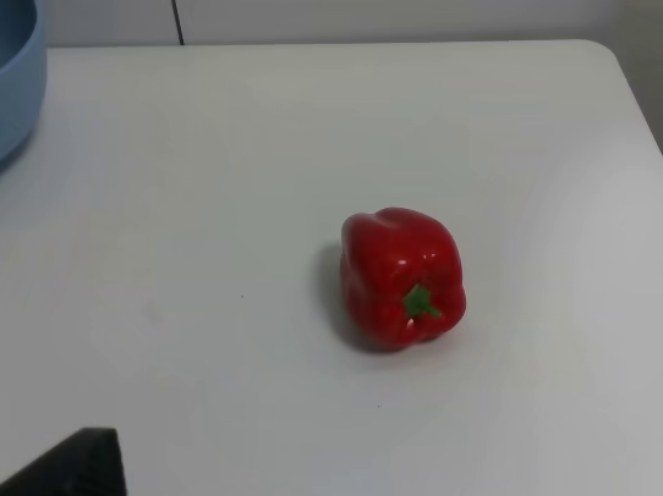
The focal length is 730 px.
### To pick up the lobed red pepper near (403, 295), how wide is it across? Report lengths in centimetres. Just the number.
7.3

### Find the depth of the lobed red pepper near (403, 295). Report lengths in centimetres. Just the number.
42.0

